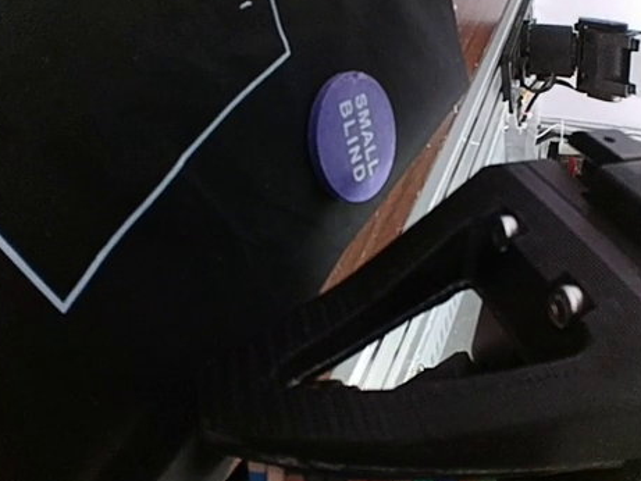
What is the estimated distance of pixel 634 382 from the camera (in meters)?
0.06

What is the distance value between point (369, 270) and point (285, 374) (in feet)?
0.09

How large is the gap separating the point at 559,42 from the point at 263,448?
52.5 centimetres

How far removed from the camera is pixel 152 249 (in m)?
0.10

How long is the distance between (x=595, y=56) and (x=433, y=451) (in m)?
0.49

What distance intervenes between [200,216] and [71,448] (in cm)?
6.4

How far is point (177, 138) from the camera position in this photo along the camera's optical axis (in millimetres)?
103

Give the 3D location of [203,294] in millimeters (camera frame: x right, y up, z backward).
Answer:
(-31, -14, -120)

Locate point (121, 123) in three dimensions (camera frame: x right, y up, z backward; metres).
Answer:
(-0.041, 0.024, -0.089)

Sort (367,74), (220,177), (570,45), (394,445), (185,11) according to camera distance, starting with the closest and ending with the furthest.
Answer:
(394,445), (185,11), (220,177), (367,74), (570,45)

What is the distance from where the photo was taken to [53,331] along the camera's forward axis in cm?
8.2

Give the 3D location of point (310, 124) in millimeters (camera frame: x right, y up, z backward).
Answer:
(-3, 38, -149)

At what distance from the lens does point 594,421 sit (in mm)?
58

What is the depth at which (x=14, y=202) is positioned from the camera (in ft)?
0.23

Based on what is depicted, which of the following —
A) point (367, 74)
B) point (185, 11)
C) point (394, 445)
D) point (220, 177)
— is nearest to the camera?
point (394, 445)

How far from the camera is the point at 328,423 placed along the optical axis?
0.07 meters

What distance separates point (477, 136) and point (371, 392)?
34.1 centimetres

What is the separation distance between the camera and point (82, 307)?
8.8 centimetres

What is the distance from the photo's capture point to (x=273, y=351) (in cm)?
8.3

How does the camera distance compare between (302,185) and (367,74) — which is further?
(367,74)

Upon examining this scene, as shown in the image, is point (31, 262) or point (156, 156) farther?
point (156, 156)

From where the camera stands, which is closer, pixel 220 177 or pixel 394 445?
pixel 394 445

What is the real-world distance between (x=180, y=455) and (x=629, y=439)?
109mm
